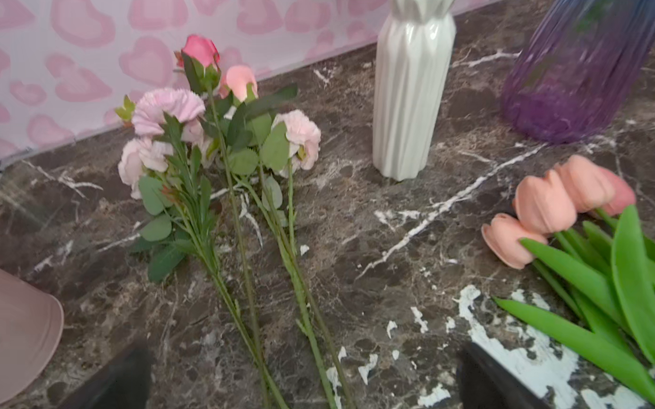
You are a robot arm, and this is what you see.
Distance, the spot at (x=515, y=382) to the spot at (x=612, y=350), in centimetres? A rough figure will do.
~23 cm

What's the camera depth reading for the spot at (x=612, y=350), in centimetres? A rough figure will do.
I'd estimate 25 cm.

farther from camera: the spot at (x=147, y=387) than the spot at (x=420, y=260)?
no

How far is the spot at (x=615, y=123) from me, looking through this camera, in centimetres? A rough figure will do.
I'd estimate 38 cm.

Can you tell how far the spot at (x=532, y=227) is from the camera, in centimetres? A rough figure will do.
Roughly 27 cm from the viewpoint.

